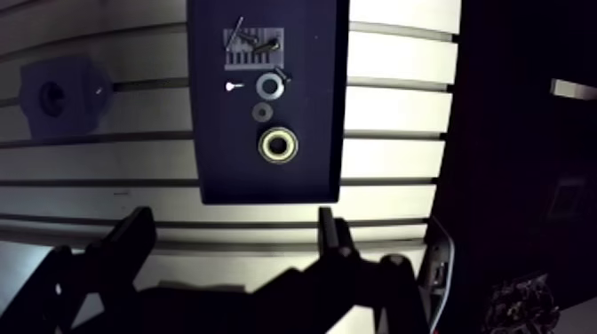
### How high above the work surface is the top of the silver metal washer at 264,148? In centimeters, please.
1.9

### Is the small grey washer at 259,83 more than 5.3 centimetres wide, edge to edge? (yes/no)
No

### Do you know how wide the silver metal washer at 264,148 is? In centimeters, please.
3.4

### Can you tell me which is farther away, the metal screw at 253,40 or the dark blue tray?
dark blue tray

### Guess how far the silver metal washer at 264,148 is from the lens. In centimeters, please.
29.8

